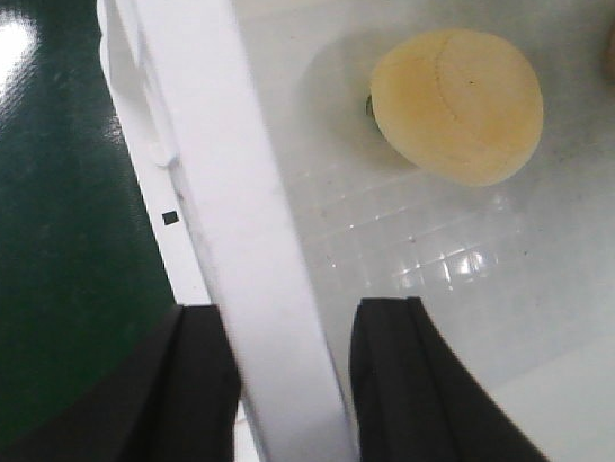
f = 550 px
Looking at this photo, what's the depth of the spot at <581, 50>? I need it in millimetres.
About 355 millimetres.
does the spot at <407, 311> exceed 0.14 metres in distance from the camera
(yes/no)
No.
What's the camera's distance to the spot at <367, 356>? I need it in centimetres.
About 9.1 centimetres.
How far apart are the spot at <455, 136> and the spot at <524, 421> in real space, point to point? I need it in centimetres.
About 17.6 centimetres.
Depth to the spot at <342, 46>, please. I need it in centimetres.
About 29.4 centimetres.
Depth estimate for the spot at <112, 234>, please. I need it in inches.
About 12.5 inches.
